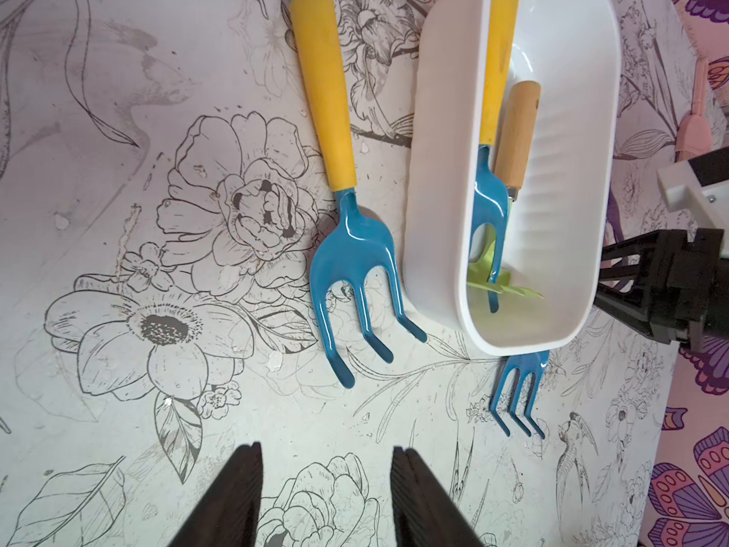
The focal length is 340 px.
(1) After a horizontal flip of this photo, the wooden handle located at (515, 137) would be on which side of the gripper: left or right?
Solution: left
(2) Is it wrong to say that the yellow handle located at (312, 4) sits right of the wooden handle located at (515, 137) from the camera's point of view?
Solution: yes
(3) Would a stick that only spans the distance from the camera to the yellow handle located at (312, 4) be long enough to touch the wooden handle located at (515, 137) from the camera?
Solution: no
